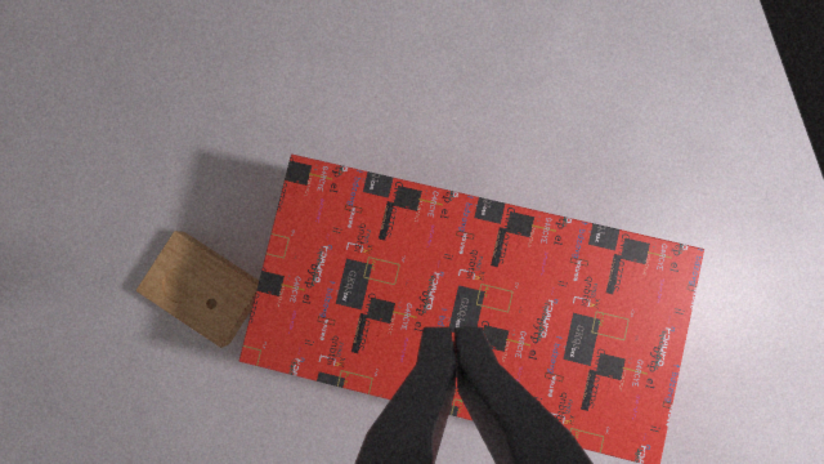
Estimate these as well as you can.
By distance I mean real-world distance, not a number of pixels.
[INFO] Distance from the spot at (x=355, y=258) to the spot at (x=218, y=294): 11 cm
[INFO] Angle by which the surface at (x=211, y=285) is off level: 0°
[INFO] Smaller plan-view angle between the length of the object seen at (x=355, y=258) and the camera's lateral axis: 13°
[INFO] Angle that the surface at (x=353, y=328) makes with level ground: 0°
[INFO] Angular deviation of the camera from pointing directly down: 4°
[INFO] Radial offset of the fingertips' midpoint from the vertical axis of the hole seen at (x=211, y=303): 14 cm
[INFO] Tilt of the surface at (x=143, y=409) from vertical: 90°
